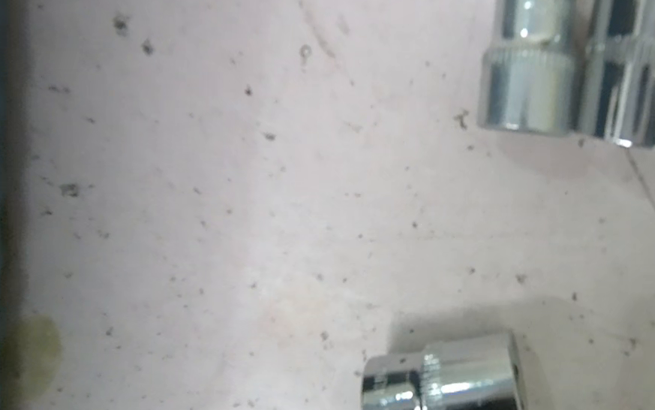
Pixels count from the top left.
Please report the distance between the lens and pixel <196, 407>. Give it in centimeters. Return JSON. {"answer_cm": 12.6}
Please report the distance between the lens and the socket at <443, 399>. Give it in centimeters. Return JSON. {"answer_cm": 9.3}
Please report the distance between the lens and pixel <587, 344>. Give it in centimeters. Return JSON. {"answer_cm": 9.2}
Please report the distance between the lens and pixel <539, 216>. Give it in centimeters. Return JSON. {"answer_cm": 9.0}
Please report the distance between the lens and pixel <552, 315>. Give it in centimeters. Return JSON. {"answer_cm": 9.3}
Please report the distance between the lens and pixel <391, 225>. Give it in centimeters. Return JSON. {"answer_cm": 10.1}
